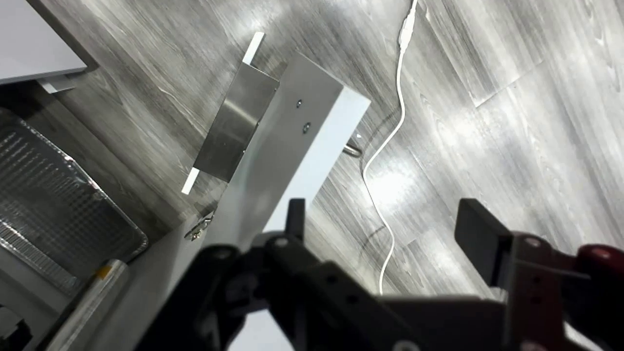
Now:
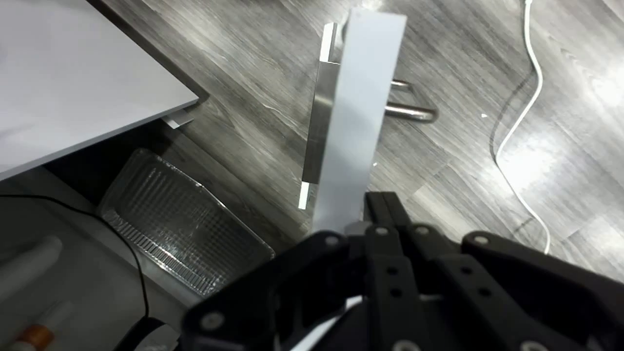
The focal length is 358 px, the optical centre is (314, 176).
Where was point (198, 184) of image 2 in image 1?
[68, 157]
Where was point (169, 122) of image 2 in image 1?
[45, 85]
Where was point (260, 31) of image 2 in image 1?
[166, 15]
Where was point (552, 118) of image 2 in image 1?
[408, 147]
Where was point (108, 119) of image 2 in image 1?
out of view
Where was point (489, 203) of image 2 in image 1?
[353, 211]
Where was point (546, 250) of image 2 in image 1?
[389, 254]
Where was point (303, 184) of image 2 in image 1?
[191, 173]
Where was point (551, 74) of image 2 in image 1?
[411, 112]
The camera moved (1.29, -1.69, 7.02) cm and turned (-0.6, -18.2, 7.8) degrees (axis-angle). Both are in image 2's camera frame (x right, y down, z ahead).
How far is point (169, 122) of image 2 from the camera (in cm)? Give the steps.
Match in image 1: (45, 85)
Lens distortion: small
With the camera's turn undone = (45, 85) rotated by (0.6, 18.2, -7.8) degrees = (184, 120)
Shift in x = 184 − 169 = 15 px
Pixels from centre = 184 − 314 = -130 px
Depth = (focal length × move right − pixels from centre × move ahead) / shift = (358 × 1.29 − (-130) × 7.02) / 15 = (461.82 − (-912.6)) / 15 = 1374.42 / 15 = 91.6 cm
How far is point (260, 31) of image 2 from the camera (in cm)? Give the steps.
Match in image 1: (166, 15)
Lens distortion: small
With the camera's turn undone = (166, 15) rotated by (0.6, 18.2, -7.8) degrees = (268, 36)
Shift in x = 268 − 260 = 8 px, too small to triangulate
Depth ≈ 89.0 cm
